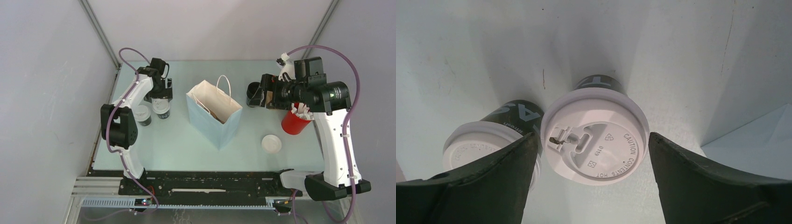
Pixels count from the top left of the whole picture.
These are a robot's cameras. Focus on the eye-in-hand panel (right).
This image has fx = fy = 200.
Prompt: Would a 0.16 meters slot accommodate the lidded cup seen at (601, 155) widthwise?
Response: yep

